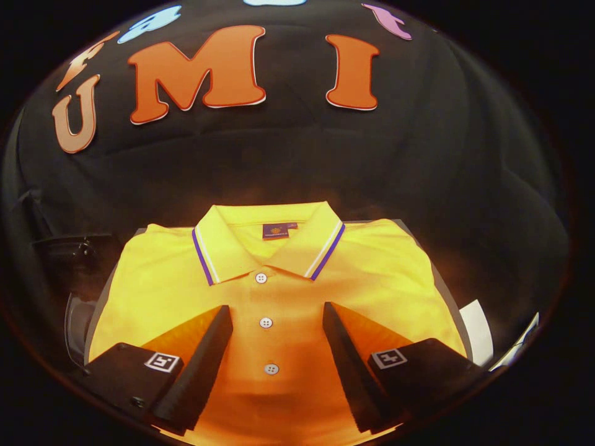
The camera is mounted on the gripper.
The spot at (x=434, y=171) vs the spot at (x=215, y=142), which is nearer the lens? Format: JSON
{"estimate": "spot at (x=215, y=142)"}
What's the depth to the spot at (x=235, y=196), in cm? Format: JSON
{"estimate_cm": 59.9}
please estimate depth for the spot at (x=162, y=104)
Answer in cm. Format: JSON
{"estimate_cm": 34.6}
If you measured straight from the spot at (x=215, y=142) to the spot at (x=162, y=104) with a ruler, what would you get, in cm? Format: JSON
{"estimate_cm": 21.9}
